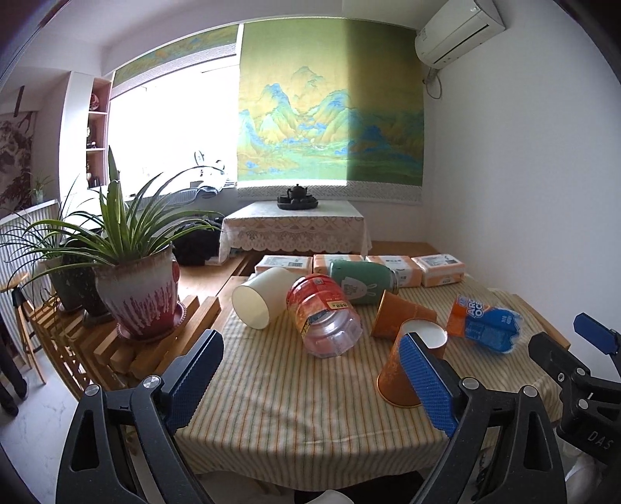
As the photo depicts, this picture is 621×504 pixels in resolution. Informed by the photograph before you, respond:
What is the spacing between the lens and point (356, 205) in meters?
1.81

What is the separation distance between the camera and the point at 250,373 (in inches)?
10.73

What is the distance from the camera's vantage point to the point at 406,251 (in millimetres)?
1676

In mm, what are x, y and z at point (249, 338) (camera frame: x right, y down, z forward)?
(-95, 111, 338)

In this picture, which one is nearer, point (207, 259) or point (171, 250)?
point (171, 250)

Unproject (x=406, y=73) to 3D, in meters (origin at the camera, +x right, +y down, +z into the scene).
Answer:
(0.752, -1.537, 1.355)

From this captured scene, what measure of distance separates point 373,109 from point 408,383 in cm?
187.1

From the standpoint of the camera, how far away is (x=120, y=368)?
10.73 inches

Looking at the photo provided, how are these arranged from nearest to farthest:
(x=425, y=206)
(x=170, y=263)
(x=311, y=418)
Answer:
(x=311, y=418) < (x=170, y=263) < (x=425, y=206)

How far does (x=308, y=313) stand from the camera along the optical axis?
287 mm

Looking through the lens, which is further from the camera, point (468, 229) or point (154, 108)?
point (154, 108)

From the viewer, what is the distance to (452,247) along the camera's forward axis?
1.47m

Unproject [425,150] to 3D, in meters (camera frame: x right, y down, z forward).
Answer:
(0.907, -0.911, 1.607)

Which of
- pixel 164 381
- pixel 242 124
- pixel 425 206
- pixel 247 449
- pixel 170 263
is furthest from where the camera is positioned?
pixel 425 206

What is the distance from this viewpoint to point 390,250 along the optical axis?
1693mm

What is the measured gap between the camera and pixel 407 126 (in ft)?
5.06

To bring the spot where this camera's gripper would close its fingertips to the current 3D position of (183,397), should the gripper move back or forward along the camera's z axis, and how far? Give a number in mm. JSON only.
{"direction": "back", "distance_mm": 64}

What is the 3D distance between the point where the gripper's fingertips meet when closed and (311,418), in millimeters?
153

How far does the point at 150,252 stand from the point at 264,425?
1.041ft

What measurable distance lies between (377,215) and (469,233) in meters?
0.77

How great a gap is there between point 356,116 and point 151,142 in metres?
2.23

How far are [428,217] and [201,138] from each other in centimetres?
234.0

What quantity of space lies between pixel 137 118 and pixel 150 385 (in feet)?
10.51

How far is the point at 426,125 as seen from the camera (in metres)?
1.52

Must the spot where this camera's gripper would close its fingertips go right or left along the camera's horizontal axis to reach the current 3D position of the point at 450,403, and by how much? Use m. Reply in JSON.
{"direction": "right", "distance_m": 0.045}

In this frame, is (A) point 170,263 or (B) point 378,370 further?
(A) point 170,263

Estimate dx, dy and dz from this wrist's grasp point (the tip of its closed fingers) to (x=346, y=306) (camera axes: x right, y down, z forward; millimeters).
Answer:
(41, 16, 157)
